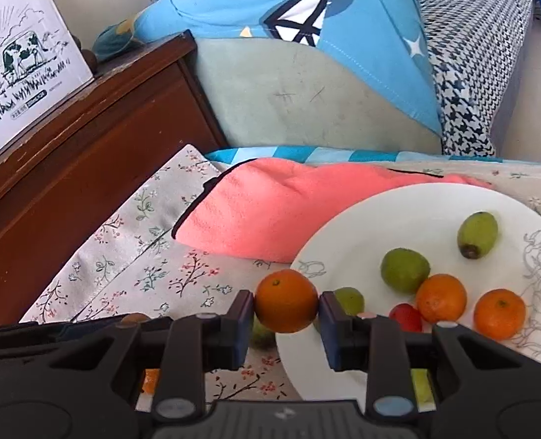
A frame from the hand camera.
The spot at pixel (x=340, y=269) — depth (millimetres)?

Its depth is about 269 millimetres.

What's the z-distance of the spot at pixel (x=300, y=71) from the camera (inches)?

That's 15.5 inches.

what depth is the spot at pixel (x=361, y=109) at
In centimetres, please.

Around 37.9 centimetres.

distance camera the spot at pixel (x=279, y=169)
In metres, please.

The spot at pixel (x=279, y=169) sits about 0.385 metres away.

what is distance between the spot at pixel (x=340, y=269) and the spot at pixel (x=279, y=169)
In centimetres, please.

I get 15.3 centimetres.

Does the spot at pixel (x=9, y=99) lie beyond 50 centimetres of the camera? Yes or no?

No.

